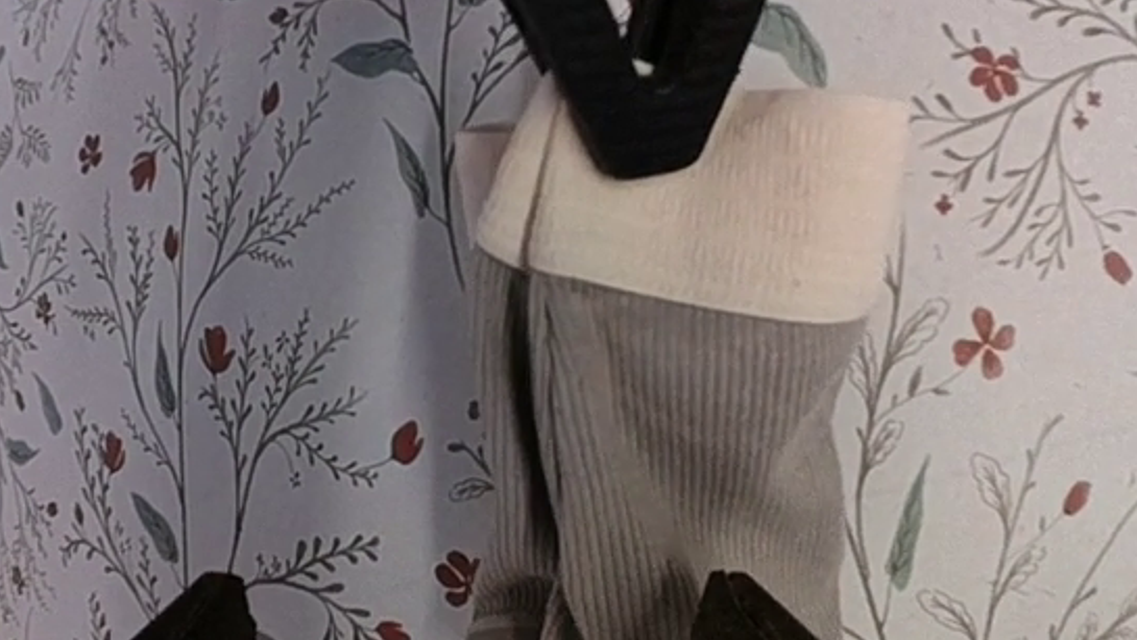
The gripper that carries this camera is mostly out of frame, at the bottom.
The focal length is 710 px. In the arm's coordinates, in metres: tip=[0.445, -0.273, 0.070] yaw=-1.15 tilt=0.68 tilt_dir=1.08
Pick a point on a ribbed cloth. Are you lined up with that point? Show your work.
Ribbed cloth: at (660, 399)
Where the gripper would land if lowered straight down: (538, 563)
Gap right in the picture ≈ 0.021 m
Gap up in the picture ≈ 0.030 m
Picture right, in the arm's axes = (cos(yaw), sin(yaw)) = (cos(-1.15), sin(-1.15)) = (0.408, -0.913)
Picture up, in the arm's axes = (-sin(yaw), cos(yaw)) = (0.913, 0.408)
Move = gap right · picture right + gap up · picture up = 0.021 · (0.408, -0.913) + 0.030 · (0.913, 0.408) = (0.036, -0.007) m
Target = tip + move = (0.445, -0.273) + (0.036, -0.007) = (0.481, -0.280) m
Distance to move = √(0.036² + (-0.007)²) = 0.037 m
Lined up (within 0.02 m)? 0.037 ≥ 0.02, so no
